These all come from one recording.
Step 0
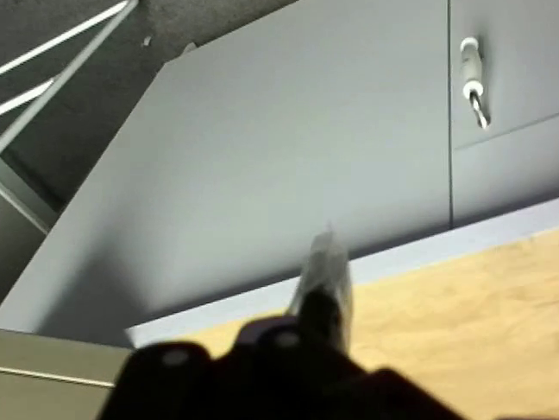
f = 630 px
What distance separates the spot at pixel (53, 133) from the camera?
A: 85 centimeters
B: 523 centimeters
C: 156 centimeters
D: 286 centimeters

C

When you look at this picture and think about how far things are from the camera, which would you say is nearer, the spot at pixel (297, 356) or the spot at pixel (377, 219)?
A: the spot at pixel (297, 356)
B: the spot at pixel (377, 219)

A

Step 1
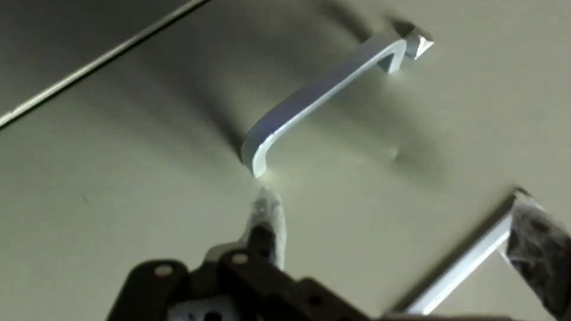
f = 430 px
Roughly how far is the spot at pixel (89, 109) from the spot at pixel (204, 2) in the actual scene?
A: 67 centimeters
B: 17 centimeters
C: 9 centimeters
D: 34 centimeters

C

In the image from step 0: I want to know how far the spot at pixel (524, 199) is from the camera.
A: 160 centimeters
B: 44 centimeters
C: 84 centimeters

B

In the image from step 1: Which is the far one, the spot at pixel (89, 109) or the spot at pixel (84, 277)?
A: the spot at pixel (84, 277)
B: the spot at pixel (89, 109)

B

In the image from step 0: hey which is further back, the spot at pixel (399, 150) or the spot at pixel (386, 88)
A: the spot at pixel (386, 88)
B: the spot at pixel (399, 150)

A

